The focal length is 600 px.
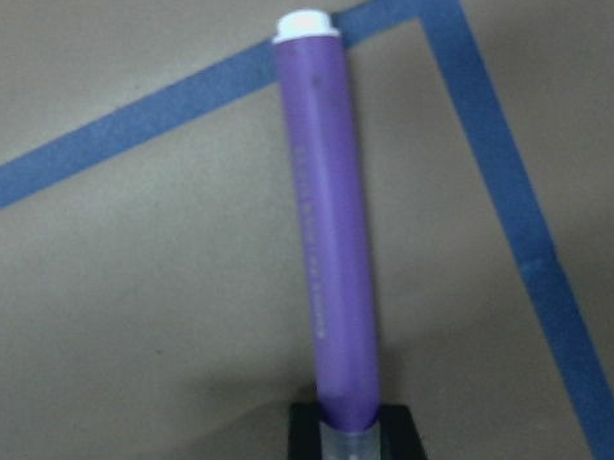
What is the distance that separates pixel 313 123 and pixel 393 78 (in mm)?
25

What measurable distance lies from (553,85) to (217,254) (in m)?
0.099

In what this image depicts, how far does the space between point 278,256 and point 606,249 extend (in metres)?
0.086

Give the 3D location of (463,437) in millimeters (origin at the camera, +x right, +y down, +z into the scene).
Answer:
(44, 59, 171)

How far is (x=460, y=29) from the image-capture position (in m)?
0.153

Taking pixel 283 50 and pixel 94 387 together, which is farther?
pixel 94 387

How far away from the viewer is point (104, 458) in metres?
0.179

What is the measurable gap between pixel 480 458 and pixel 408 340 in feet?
0.130

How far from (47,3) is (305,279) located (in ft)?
0.334

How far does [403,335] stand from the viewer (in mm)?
166

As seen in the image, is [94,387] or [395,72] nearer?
[395,72]

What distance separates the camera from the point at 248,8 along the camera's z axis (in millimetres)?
156

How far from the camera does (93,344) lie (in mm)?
176

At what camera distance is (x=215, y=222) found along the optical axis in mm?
167

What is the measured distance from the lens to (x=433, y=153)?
0.513 ft

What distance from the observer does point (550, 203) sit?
157mm

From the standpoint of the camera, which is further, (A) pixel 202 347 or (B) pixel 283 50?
(A) pixel 202 347

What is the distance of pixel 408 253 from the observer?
0.161 m

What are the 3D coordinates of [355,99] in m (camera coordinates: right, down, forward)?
(0.013, -0.034, 0.158)

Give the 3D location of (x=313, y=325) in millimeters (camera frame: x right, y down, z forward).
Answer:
(2, 25, 162)

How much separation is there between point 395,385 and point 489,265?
43 millimetres
